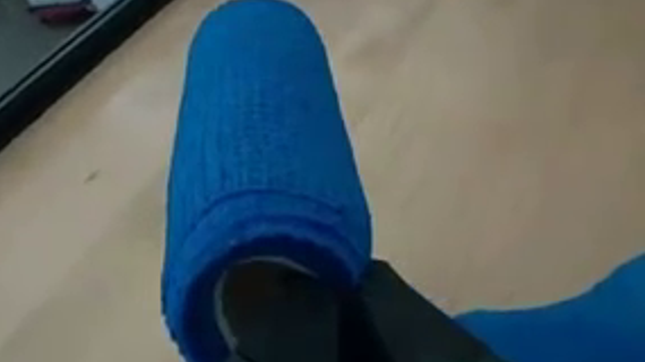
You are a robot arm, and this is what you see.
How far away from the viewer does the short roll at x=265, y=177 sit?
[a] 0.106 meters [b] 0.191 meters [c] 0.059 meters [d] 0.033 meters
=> a
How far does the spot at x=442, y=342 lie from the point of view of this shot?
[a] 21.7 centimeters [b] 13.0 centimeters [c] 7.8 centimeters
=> c
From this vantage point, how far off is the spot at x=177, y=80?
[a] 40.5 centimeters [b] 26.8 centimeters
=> a
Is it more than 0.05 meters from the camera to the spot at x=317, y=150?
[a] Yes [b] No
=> a
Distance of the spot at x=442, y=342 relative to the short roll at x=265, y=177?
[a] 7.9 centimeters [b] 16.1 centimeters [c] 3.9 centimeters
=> c
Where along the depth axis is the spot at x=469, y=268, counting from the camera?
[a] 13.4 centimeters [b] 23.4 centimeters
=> b
